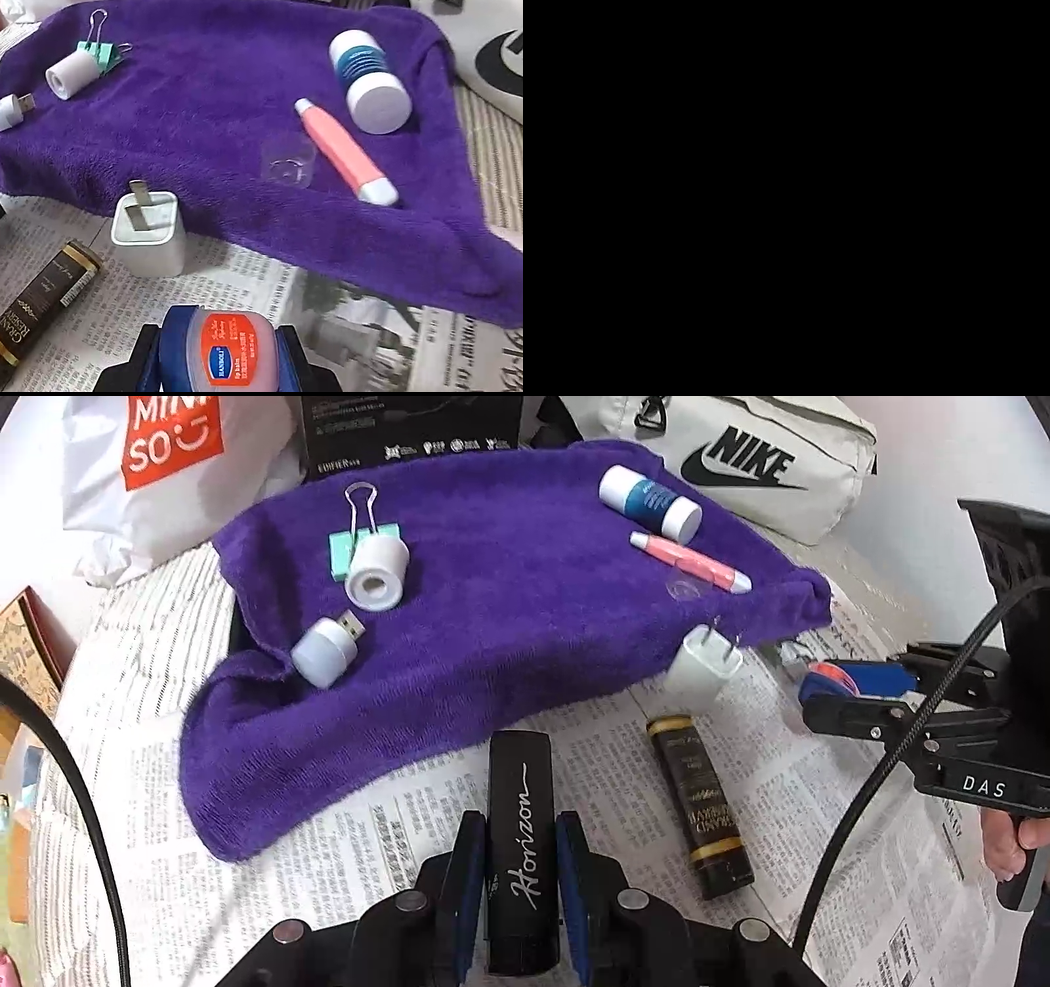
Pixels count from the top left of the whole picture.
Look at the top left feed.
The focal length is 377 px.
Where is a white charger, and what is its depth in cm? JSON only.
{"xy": [149, 230], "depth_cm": 14.9}
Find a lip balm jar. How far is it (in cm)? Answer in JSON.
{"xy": [226, 359], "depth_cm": 10.4}
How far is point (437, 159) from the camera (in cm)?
16.2
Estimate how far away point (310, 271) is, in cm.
16.2
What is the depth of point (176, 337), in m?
0.109
